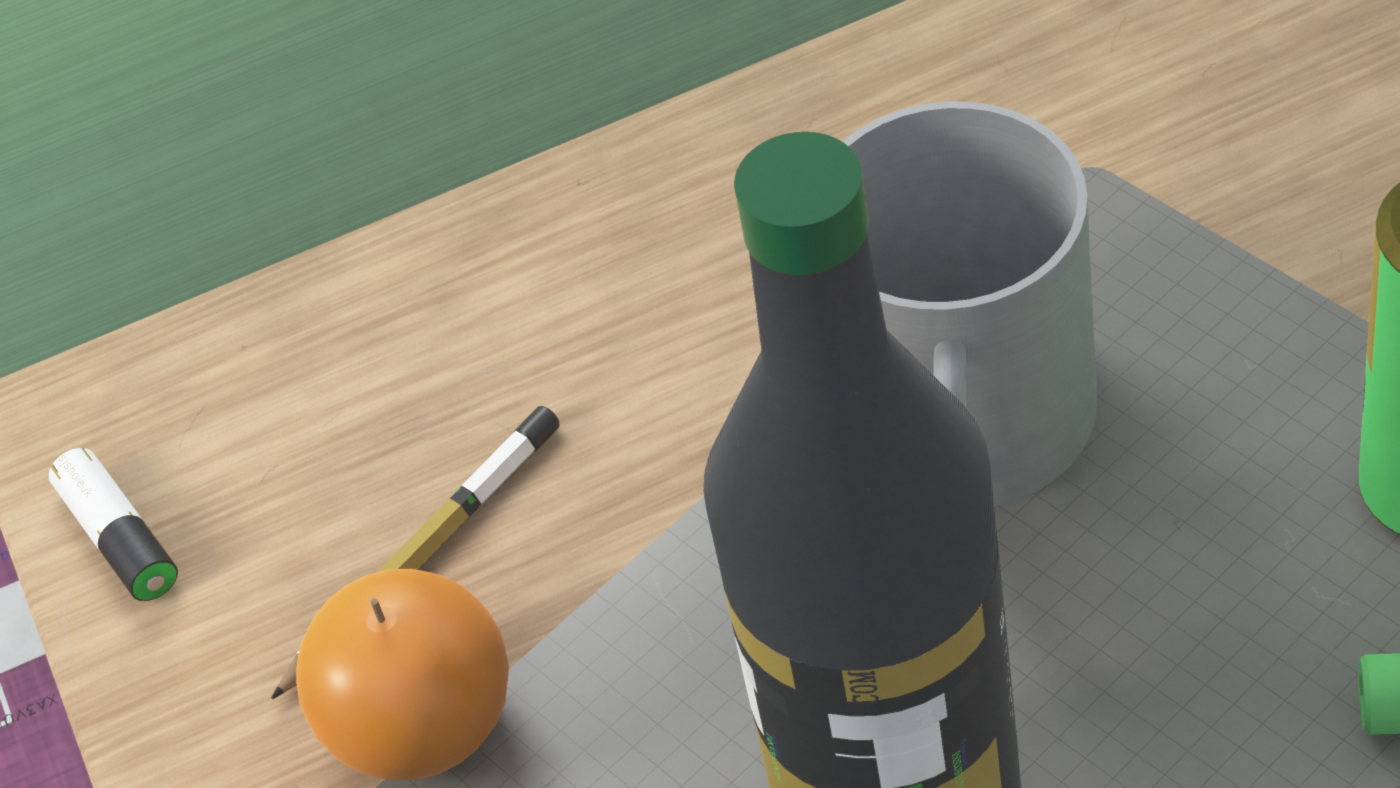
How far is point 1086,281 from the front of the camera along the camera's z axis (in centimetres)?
93.0

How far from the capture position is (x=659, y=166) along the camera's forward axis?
1.095m

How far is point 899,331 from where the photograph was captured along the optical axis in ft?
2.973

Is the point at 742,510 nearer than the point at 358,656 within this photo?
Yes

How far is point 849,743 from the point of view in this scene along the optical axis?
0.790 meters

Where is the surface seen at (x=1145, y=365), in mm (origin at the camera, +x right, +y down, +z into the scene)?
(156, -10, 1002)

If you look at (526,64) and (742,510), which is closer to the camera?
(742,510)

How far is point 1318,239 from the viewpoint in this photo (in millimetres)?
1027

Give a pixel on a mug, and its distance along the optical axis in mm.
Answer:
[978,237], 995 mm

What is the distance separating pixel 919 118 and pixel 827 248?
29.3cm

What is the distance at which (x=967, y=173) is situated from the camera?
3.182ft

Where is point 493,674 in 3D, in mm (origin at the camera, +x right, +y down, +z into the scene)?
(-66, 89, 910)

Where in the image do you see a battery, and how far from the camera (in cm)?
(113, 524), 99.8 cm

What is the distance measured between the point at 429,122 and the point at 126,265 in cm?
14.2

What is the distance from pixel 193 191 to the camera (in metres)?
1.196

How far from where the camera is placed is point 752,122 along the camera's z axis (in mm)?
1103

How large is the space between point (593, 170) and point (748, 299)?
0.306ft

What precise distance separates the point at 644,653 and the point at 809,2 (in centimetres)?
41.3

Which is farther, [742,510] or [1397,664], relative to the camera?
[1397,664]
